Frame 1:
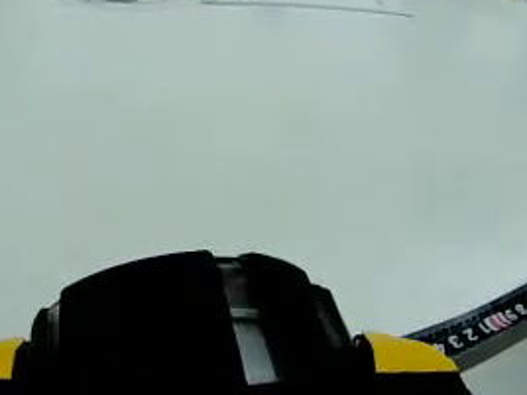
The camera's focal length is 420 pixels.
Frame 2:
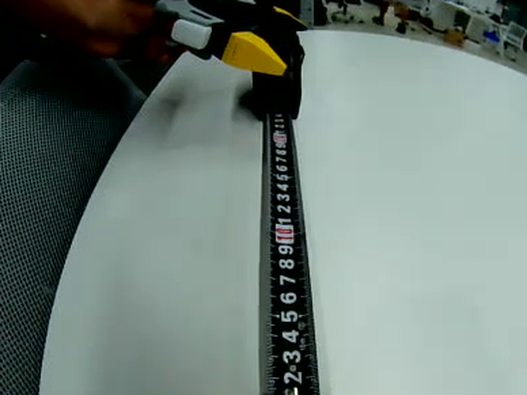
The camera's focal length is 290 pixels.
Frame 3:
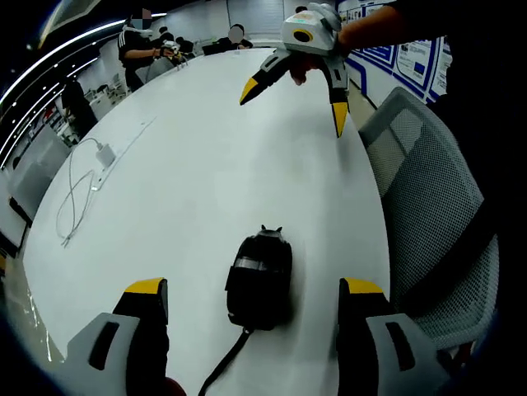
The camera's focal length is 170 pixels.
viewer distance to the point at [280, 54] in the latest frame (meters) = 0.20
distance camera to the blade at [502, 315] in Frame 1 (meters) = 0.17
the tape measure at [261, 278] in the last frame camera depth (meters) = 0.10
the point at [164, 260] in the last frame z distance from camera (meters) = 0.20
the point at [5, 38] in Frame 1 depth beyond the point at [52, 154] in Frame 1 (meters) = 0.09
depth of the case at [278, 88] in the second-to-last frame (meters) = 0.25
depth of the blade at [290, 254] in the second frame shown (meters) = 0.15
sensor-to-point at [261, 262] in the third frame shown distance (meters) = 0.11
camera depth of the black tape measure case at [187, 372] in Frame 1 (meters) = 0.07
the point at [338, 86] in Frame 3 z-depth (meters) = 0.18
